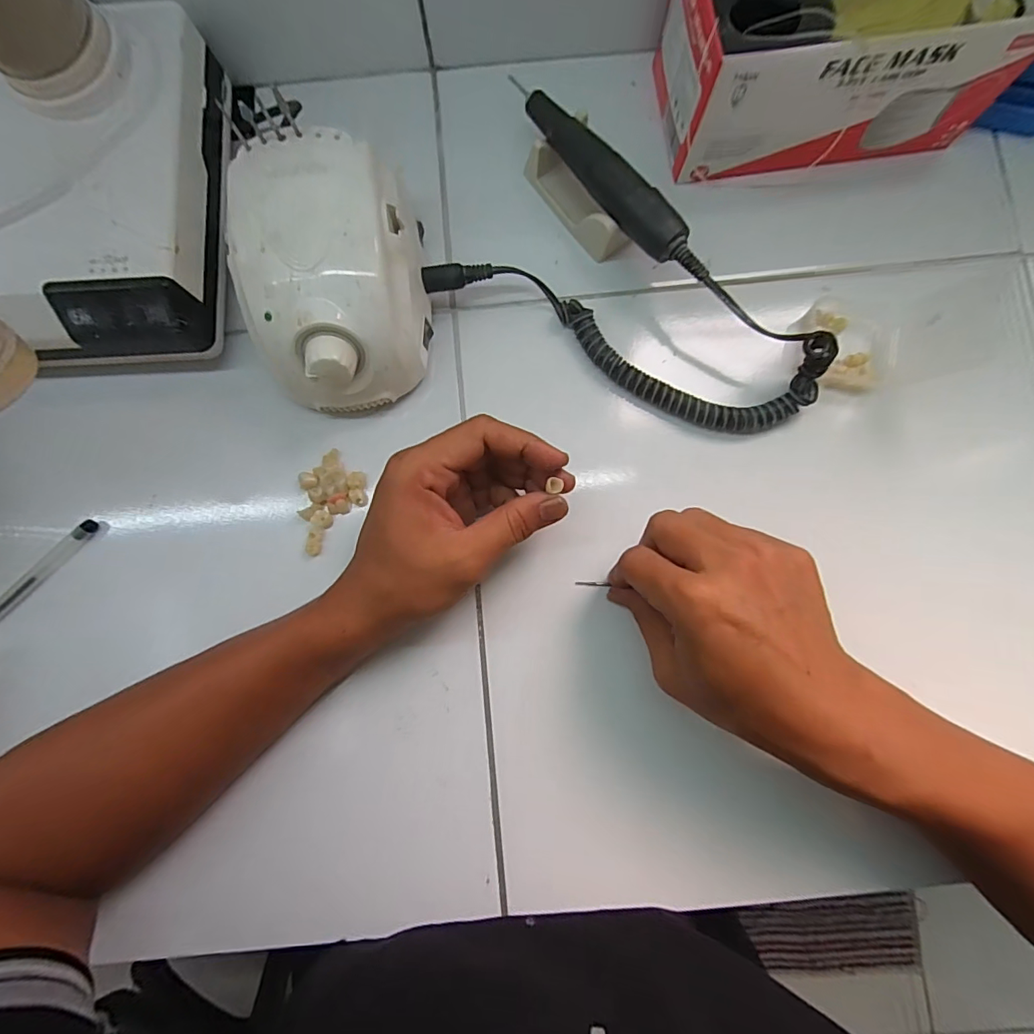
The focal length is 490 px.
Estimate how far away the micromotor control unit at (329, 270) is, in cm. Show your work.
Endpoints: (329, 129), (329, 413)
Real size ≈ 17.9 cm
Apparent size = 413 - 129 = 284 px
Depth = focal length × real size / apparent size = 490 × 17.9 / 284 = 30.9 cm
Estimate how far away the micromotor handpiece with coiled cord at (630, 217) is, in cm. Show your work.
Endpoints: (424, 269), (836, 355)
Real size ≈ 27.9 cm
Apparent size = √((836 - 424)² + (355 - 269)²) = 421 px
Depth = focal length × real size / apparent size = 490 × 27.9 / 421 = 32.5 cm
